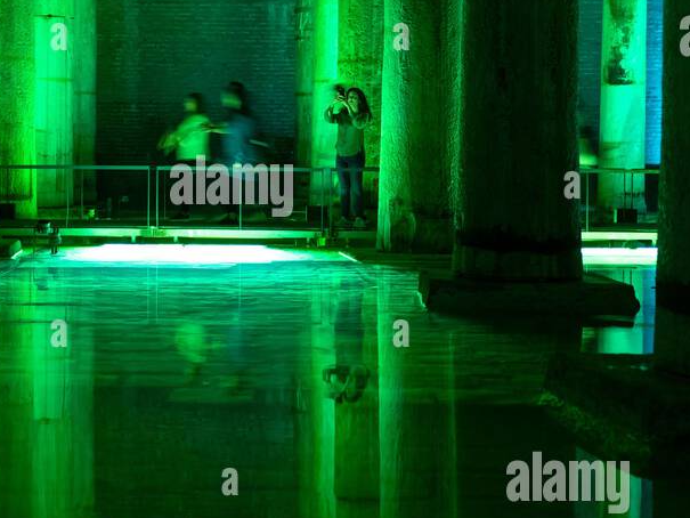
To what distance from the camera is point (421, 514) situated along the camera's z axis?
184 inches

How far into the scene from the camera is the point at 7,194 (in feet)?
63.3

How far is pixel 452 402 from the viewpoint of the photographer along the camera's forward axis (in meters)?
6.76

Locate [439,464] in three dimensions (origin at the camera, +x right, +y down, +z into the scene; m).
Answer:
(0.31, 0.68, 5.38)

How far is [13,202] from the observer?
1929 centimetres

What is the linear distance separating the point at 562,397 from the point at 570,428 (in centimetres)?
33

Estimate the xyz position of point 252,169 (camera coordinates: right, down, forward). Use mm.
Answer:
(-1331, -1290, 23388)

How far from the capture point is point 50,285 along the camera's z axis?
40.8ft

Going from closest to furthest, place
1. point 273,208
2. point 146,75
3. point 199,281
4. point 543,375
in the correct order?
point 543,375
point 199,281
point 273,208
point 146,75

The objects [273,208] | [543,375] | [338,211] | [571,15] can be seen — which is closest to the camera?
[543,375]

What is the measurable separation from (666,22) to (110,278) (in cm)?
809

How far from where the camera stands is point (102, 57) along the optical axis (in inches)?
1325

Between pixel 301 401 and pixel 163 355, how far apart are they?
163 centimetres

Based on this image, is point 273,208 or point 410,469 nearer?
point 410,469

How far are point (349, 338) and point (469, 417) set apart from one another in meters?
2.68

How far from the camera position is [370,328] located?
377 inches

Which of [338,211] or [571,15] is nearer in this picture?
[571,15]

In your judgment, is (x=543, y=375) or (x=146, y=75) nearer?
(x=543, y=375)

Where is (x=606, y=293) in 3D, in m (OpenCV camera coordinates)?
(1.58, 0.21, 10.01)

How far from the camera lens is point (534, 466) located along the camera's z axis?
17.4ft

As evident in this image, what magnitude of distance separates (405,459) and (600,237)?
14.7 metres

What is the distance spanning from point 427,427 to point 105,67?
92.8 ft

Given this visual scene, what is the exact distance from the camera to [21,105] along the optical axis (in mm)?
18670
